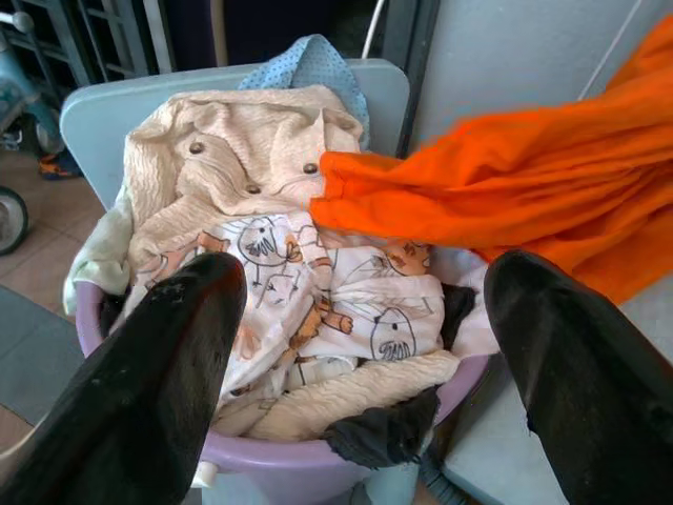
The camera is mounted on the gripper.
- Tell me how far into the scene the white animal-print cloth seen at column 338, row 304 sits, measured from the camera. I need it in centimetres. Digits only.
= 31.4
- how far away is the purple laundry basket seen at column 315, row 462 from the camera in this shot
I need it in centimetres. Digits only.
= 24.1
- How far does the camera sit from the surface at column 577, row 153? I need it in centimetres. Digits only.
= 24.6
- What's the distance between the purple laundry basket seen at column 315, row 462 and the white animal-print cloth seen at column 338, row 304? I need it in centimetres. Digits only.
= 10.9
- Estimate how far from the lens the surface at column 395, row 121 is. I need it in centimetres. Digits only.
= 52.5
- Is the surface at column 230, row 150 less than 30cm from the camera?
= no
